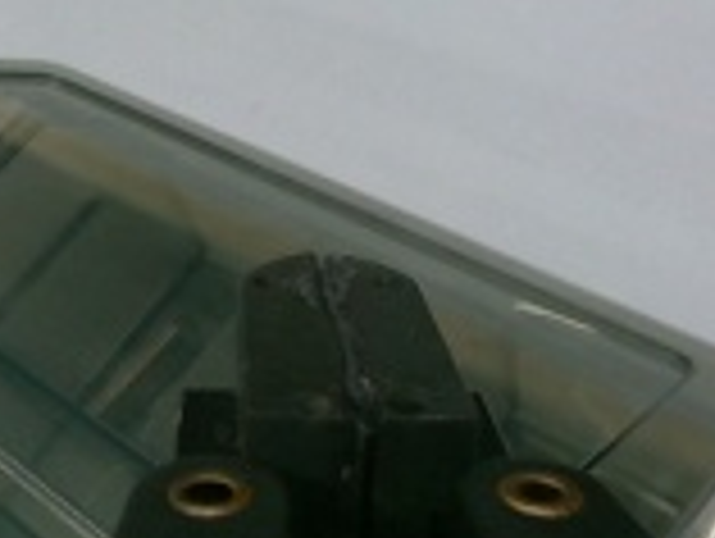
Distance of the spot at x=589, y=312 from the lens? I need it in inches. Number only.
7.8
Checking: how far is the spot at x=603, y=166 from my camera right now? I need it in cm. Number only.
27.2
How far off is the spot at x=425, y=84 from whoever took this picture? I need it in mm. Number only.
301
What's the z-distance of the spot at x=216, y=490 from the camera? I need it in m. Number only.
0.069
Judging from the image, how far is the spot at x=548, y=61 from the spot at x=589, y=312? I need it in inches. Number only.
4.8
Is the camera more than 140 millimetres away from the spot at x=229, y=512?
no
